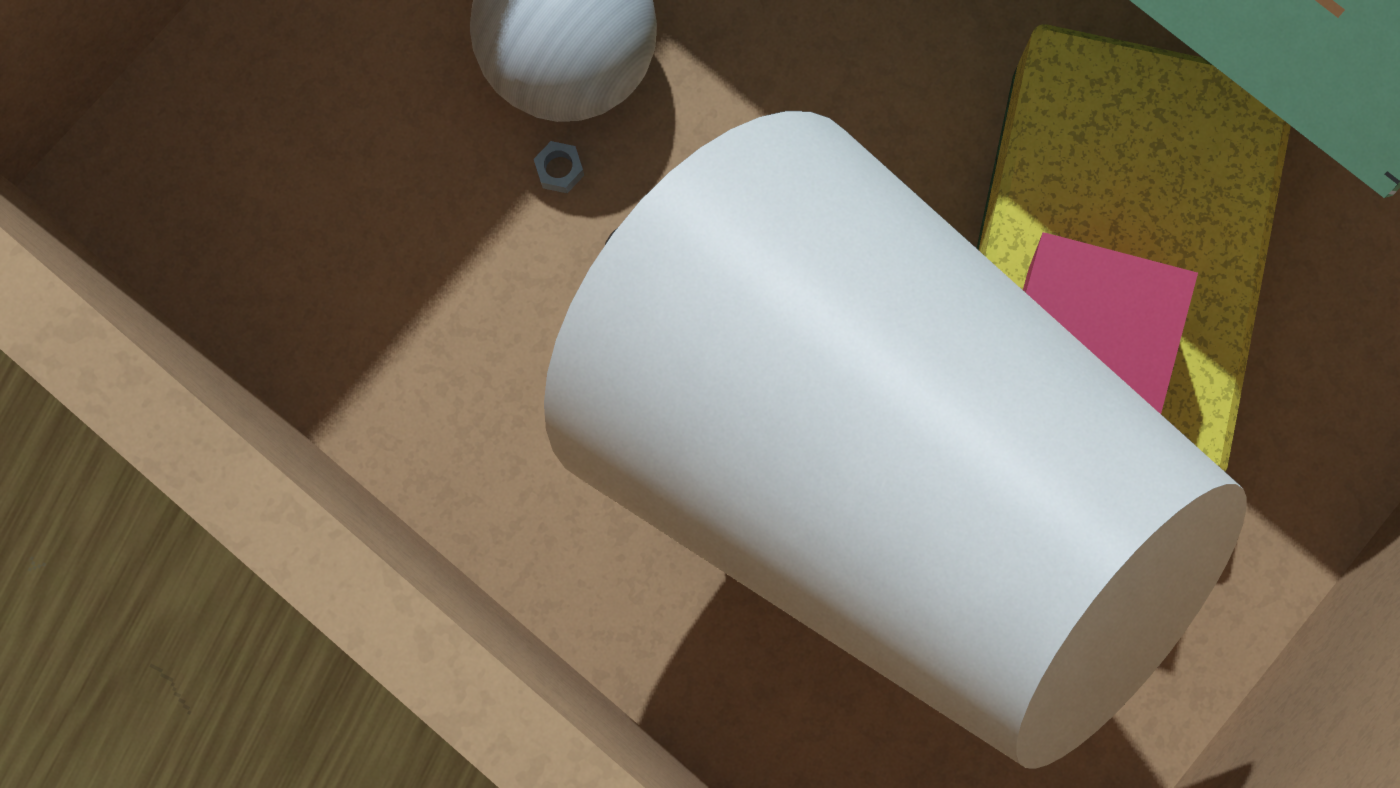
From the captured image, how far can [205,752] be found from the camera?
40.6cm

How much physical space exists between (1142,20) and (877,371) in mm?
168

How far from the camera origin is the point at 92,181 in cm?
42.4

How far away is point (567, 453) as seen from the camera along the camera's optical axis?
0.338m

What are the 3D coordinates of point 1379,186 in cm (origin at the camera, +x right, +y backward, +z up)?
(11.6, -32.6, 3.5)

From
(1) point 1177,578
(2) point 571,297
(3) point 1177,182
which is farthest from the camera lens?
(2) point 571,297

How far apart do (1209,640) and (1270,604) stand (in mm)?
15

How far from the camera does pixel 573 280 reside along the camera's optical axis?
0.419 meters

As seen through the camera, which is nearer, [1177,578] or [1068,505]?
[1068,505]

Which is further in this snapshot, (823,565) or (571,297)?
(571,297)

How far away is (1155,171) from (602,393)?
139 mm

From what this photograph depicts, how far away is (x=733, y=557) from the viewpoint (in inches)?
12.58

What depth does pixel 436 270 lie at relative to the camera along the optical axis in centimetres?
42.0

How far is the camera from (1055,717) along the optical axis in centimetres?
30.2

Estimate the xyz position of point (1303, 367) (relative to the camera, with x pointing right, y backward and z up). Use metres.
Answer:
(0.131, -0.414, 0.006)

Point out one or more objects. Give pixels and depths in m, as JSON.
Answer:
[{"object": "cup", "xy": [886, 438], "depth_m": 0.295}]

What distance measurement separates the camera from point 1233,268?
38.8cm

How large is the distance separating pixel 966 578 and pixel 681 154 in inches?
6.46
